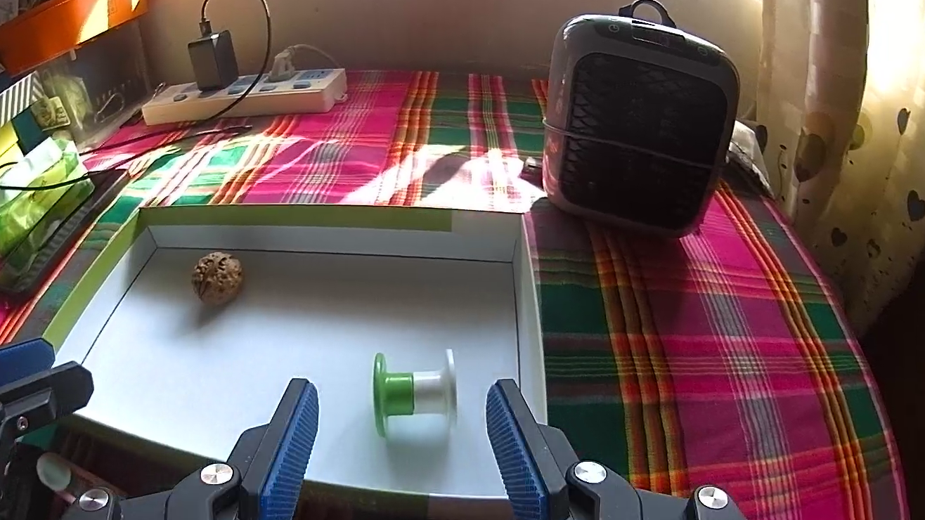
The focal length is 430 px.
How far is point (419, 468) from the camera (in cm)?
16.0
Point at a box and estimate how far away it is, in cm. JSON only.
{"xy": [340, 283], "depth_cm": 23.3}
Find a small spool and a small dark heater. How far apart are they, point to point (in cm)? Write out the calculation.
Small spool: at (422, 391), depth ≈ 16.1 cm
Small dark heater: at (641, 109), depth ≈ 19.6 cm
Offset in the image plane ≈ 18.4 cm
Depth offset = 19.6 − 16.1 = 3.5 cm
Straight-line distance = √(offset in the image plane² + depth offset²) = √(18.4² + 3.5²) = 18.7 cm
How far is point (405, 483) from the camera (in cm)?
15.6
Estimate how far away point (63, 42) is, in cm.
35.4
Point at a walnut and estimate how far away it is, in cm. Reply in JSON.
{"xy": [216, 280], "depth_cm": 21.4}
